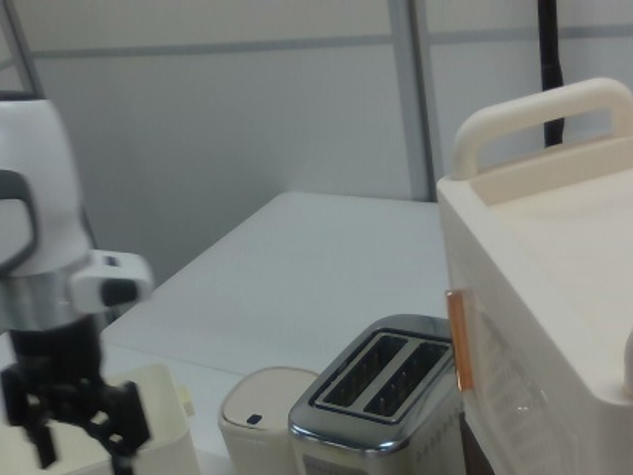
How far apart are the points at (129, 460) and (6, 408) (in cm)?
13.1
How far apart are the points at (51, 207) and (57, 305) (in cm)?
7.9
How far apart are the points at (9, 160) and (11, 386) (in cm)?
24.0
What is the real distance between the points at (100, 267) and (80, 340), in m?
0.065
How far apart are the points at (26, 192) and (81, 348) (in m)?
0.148
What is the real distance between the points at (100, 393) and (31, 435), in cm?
10.8
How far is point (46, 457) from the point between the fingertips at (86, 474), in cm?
4.5
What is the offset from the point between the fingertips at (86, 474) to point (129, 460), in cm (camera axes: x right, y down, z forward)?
4.5, -1.7, -3.8
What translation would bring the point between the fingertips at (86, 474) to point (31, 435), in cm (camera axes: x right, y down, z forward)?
-5.0, -3.6, -0.4
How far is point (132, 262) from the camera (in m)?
0.783
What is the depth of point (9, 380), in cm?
84.1
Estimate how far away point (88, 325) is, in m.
0.780
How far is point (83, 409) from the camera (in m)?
0.808
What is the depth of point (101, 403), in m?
0.817
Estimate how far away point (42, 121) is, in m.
0.696
